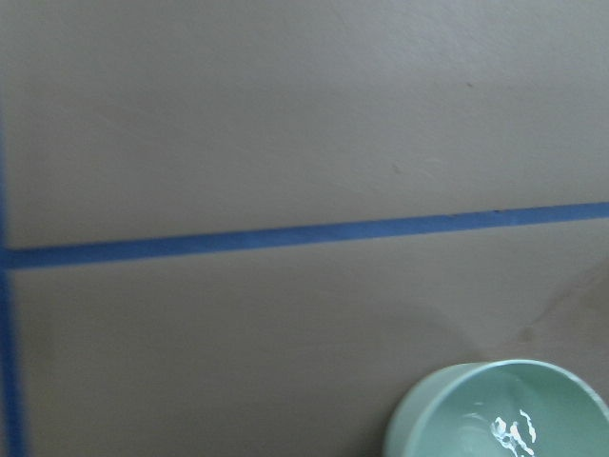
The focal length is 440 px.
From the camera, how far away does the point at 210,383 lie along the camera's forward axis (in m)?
0.218

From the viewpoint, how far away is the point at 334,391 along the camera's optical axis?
230 millimetres

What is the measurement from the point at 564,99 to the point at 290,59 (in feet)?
0.566

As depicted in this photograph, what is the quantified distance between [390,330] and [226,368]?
88 mm

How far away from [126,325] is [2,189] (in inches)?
3.36

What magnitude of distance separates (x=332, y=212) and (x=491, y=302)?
0.106 metres

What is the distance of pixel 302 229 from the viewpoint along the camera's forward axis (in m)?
0.234

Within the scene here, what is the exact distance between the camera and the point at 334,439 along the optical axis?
22.9cm

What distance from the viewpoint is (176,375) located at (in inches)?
8.48

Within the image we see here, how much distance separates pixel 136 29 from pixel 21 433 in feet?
0.659

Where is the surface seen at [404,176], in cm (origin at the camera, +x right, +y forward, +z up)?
(5.6, 24.8, 3.1)

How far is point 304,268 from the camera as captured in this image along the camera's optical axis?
9.16 inches

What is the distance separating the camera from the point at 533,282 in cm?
25.9

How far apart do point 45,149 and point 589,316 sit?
313 mm

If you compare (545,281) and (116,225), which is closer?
(116,225)

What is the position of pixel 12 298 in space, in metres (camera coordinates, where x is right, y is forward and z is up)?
(-0.135, 0.204, -0.031)

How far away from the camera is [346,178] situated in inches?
9.48

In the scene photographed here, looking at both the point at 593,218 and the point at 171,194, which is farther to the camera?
the point at 593,218

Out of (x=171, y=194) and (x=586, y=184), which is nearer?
(x=171, y=194)

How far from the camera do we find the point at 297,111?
0.781 feet

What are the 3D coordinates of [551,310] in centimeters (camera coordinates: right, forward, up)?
(14.5, 26.0, -4.7)
